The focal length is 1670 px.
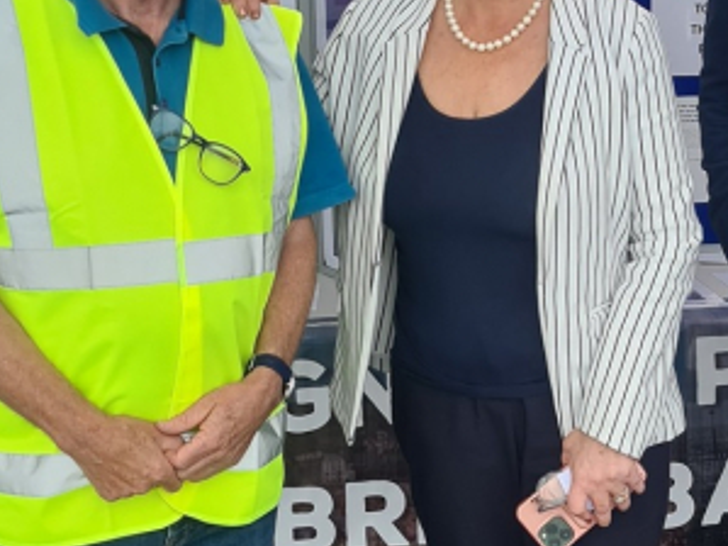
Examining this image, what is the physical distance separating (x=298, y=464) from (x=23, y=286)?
1.30 m

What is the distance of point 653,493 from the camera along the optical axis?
2265 millimetres

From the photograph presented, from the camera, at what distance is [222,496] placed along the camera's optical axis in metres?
2.12

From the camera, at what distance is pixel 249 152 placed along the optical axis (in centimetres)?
207

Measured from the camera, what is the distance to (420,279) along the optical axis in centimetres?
228

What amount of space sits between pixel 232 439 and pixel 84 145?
1.30 ft

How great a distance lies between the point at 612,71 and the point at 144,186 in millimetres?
624

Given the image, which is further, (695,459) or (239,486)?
(695,459)

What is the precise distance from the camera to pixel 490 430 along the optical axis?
2.24 metres

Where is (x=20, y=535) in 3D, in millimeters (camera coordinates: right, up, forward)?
(-397, -306, 2049)

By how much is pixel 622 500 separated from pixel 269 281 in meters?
0.54

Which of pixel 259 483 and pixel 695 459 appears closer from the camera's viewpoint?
pixel 259 483

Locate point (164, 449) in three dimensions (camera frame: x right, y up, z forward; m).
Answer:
(-0.23, -0.21, 2.04)

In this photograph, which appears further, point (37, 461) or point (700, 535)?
point (700, 535)

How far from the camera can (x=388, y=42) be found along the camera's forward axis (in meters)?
2.26

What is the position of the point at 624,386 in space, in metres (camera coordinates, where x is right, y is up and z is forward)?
(0.34, -0.15, 2.15)

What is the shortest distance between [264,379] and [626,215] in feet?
1.72

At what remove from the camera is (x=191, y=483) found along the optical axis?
6.89ft

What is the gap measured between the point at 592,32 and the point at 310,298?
0.51 meters

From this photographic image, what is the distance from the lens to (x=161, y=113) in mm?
2019

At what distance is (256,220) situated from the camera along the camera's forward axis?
2077 mm
